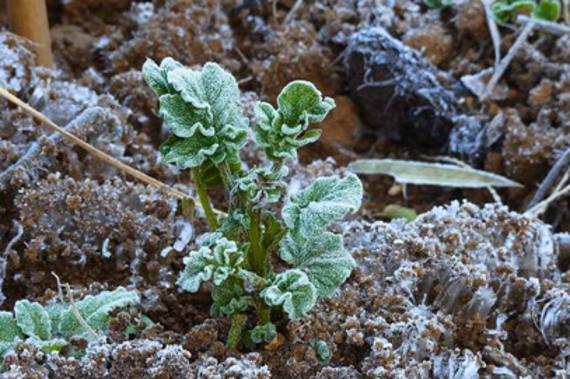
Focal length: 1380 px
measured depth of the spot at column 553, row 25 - 748 millimeters.
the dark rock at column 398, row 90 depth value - 727 millimeters.
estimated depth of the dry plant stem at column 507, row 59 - 743 millimeters.
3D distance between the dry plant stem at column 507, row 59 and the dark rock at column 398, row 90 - 65 millimeters.
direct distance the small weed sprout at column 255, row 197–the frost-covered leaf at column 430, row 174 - 194 millimeters.
